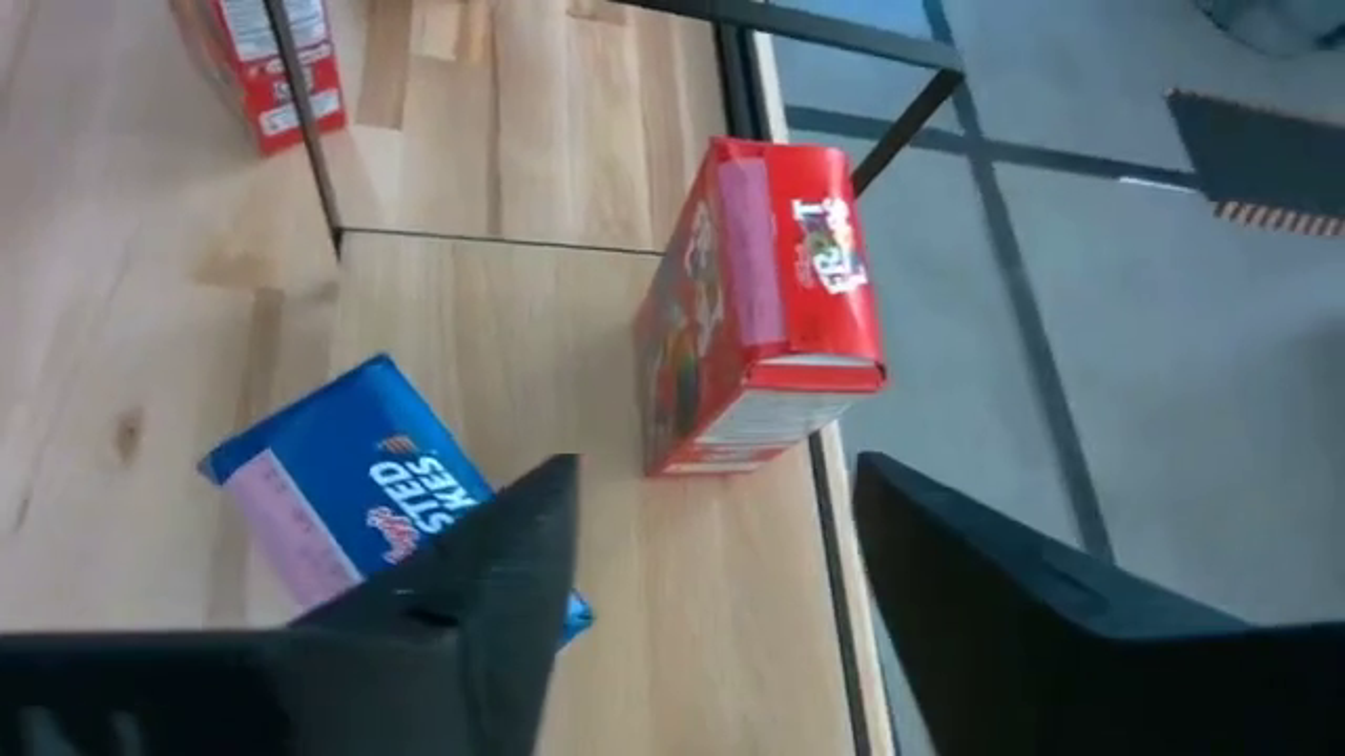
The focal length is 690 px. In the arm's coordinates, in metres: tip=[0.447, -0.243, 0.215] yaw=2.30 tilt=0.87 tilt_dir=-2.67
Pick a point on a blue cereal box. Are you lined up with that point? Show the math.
Blue cereal box: pixel (347, 475)
Spot straight below the gripper: (552, 629)
Error right in the picture ≈ -0.063 m
Error up in the picture ≈ 0.008 m
Picture right, in the arm's axes = (cos(yaw), sin(yaw)) = (cos(2.30), sin(2.30)) = (-0.666, 0.746)
Picture up, in the arm's axes = (-sin(yaw), cos(yaw)) = (-0.746, -0.666)
Move = error right × picture right + error up × picture up = -0.063 × (-0.666, 0.746) + 0.008 × (-0.746, -0.666) = (0.036, -0.052) m
Goal = tip + move = (0.447, -0.243) + (0.036, -0.052) = (0.483, -0.295) m
Length of the move = √(0.036² + (-0.052)²) = 0.063 m
Lined up (within 0.02 m)? 0.063 ≥ 0.02, so no
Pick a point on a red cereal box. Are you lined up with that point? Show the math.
Red cereal box: pixel (232, 53)
Spot straight below the gripper: (552, 629)
Error right in the picture ≈ -0.156 m
Error up in the picture ≈ 0.202 m
Picture right, in the arm's axes = (cos(yaw), sin(yaw)) = (cos(2.30), sin(2.30)) = (-0.666, 0.746)
Picture up, in the arm's axes = (-sin(yaw), cos(yaw)) = (-0.746, -0.666)
Move = error right × picture right + error up × picture up = -0.156 × (-0.666, 0.746) + 0.202 × (-0.746, -0.666) = (-0.047, -0.251) m
Goal = tip + move = (0.447, -0.243) + (-0.047, -0.251) = (0.400, -0.494) m
Length of the move = √((-0.047)² + (-0.251)²) = 0.255 m
Lined up (within 0.02 m)? 0.255 ≥ 0.02, so no
